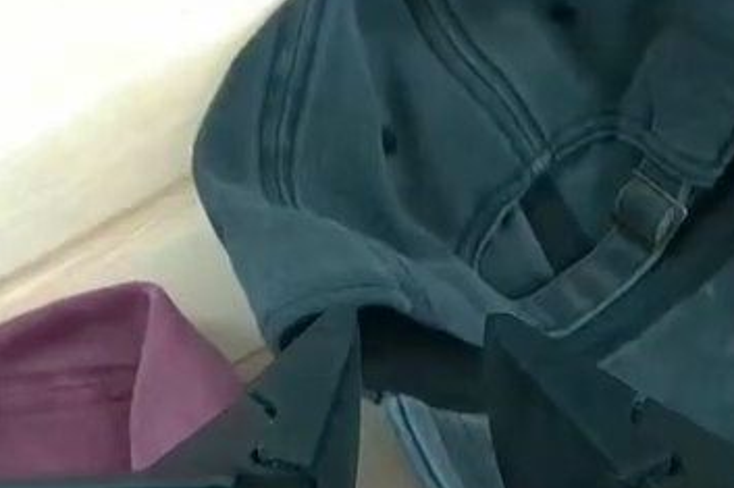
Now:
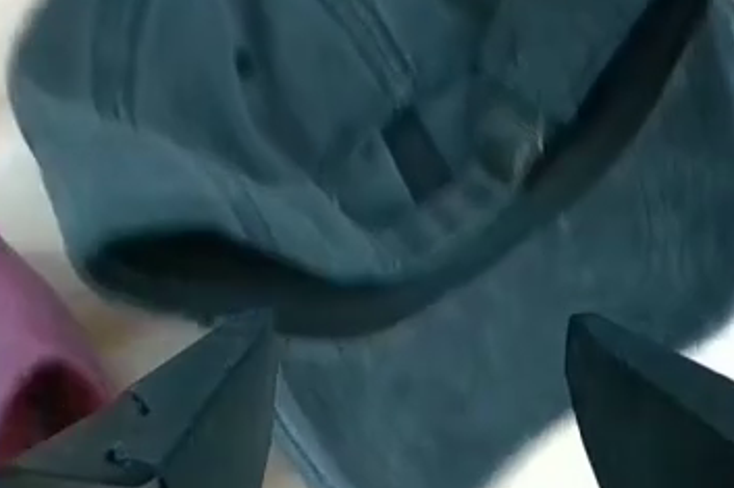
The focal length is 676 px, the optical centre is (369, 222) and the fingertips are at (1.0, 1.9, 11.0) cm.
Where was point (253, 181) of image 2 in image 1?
[403, 255]
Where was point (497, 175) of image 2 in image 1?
[639, 243]
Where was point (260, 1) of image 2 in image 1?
[404, 84]
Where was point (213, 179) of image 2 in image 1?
[378, 257]
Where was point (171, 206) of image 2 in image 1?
[345, 284]
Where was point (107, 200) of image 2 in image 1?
[285, 277]
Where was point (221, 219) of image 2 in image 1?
[392, 295]
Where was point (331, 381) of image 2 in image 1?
[484, 449]
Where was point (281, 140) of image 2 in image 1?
[423, 214]
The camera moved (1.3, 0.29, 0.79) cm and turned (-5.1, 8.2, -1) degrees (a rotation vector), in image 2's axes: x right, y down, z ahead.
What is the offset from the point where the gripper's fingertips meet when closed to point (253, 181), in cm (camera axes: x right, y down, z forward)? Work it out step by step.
Match in image 1: (403, 255)
Lens distortion: small
Corrected for the turn = (403, 255) rotated by (5.1, -8.2, 1) degrees = (306, 194)
Disparity in x = 306 - 253 = 53 px
Pixels from centre = 306 - 369 = -63 px
Depth = (focal length * move right - pixels from centre * move ahead) / disparity = (676 * 1.3 - (-63) * 0.79) / 53 = (878.8 - (-49.77)) / 53 = 928.57 / 53 = 17.5 cm
Right of the camera = (x - centre x) * depth / focal length = (253 - 369) * 17.5 / 676 = -3.0 cm
Down from the camera = (y - centre y) * depth / focal length = (181 - 222) * 17.5 / 676 = -1.1 cm
From the fingertips = (right, down, depth) - fingertips = (-3.0, -1.1, 17.5) - (1.0, 1.9, 11.0) = (-4.0, -3.0, 6.5) cm
Between the fingers? no
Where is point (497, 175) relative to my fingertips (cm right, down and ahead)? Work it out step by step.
Match in image 1: (639, 243)
Lens distortion: small
Corrected for the turn = (639, 243) rotated by (5.1, -8.2, 1) degrees = (532, 187)
Disparity in x = 532 - 497 = 35 px
Pixels from centre = 532 - 369 = 163 px
Depth = (focal length * move right - pixels from centre * move ahead) / disparity = (676 * 1.3 - 163 * 0.79) / 35 = (878.8 - 128.77) / 35 = 750.03 / 35 = 21.4 cm
Right of the camera = (x - centre x) * depth / focal length = (497 - 369) * 21.4 / 676 = 4.1 cm
Down from the camera = (y - centre y) * depth / focal length = (175 - 222) * 21.4 / 676 = -1.5 cm
From the fingertips = (right, down, depth) - fingertips = (4.1, -1.5, 21.4) - (1.0, 1.9, 11.0) = (3.1, -3.4, 10.4) cm
Between the fingers? no
